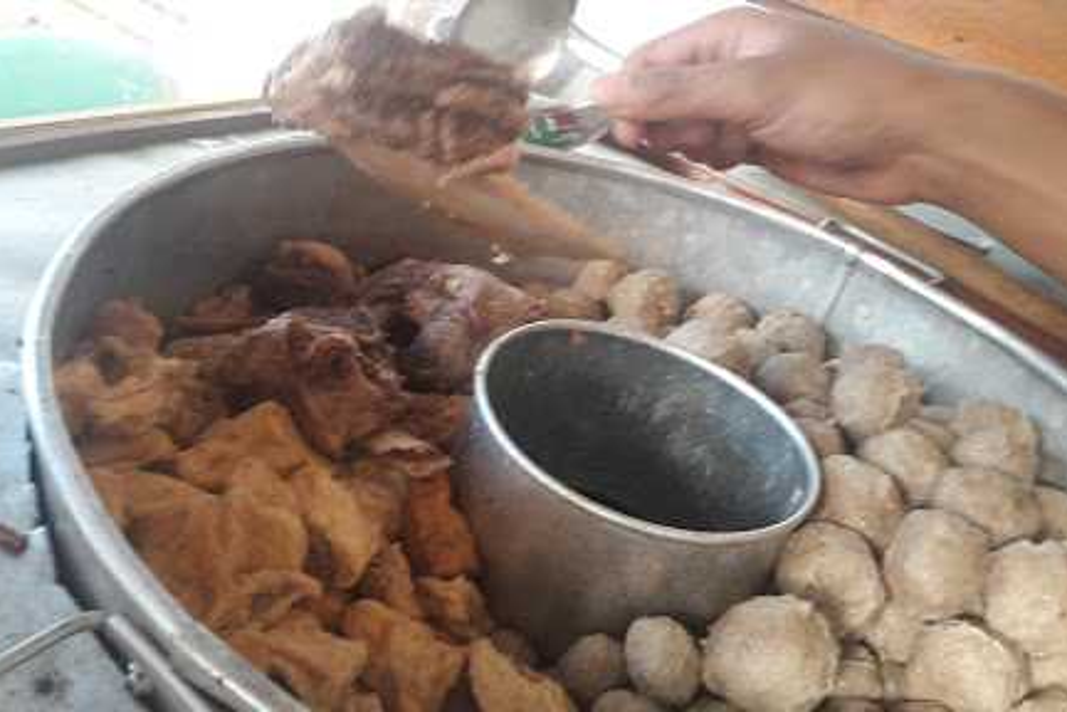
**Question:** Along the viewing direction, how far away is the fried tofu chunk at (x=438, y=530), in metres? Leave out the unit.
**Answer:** 0.509

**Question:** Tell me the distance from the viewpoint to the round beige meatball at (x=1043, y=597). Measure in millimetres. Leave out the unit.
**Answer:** 486

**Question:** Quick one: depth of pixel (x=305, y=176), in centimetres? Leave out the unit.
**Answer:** 59.4

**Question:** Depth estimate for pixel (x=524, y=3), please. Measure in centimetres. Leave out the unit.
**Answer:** 69.8

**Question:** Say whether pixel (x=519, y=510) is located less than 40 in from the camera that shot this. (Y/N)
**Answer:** Y.

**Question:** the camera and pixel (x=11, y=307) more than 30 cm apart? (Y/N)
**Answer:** Y.

